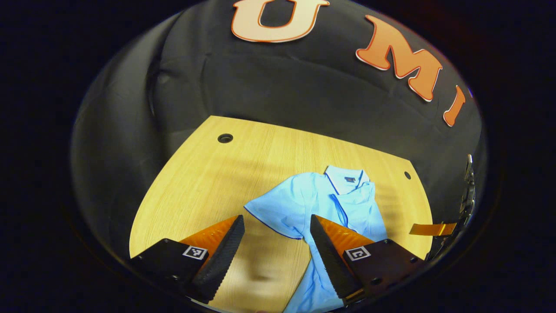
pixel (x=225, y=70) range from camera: 382 millimeters
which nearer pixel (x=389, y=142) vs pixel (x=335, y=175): pixel (x=335, y=175)
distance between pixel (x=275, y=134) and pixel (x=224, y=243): 487 millimeters
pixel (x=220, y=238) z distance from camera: 93 millimeters
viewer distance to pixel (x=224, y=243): 88 millimeters
